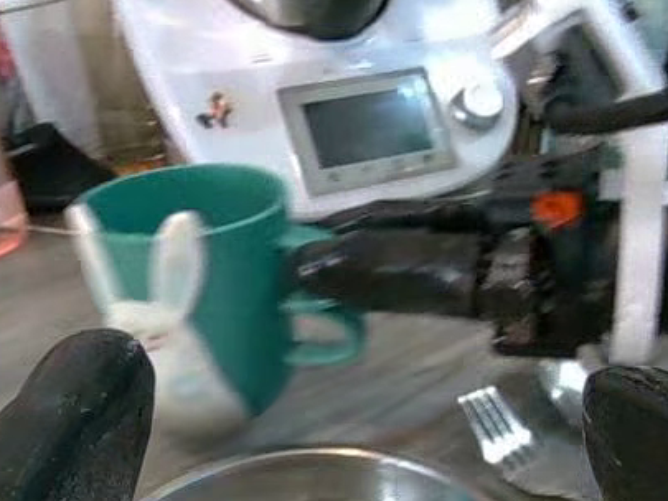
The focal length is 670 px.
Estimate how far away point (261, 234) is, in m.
0.232
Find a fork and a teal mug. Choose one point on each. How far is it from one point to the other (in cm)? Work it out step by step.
Fork: at (507, 442), depth: about 27.9 cm
Teal mug: at (210, 302), depth: about 23.5 cm
Offset in the image plane: about 13.0 cm
Depth offset = 27.9 - 23.5 = 4.4 cm
Total distance = sqrt(offset in the image plane^2 + depth offset^2) = sqrt(13.0^2 + 4.4^2) = 13.7 cm
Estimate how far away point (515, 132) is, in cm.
51.6
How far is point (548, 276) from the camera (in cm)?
19.4
